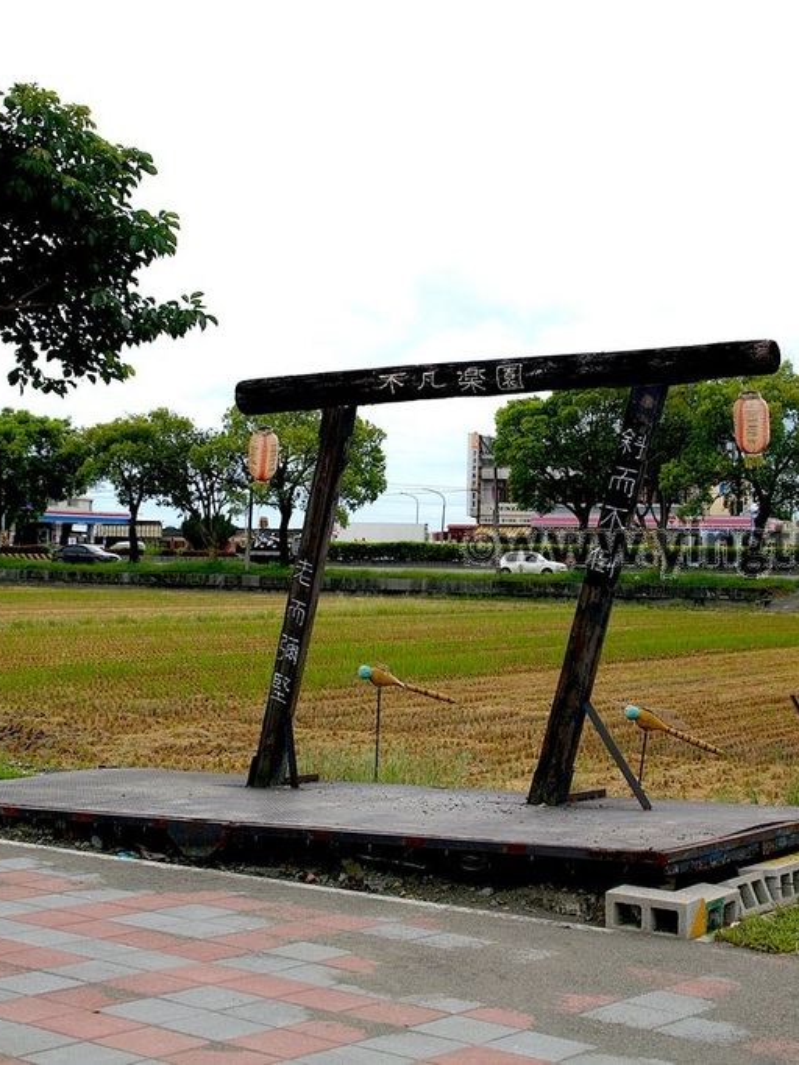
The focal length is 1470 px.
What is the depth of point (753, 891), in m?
7.328
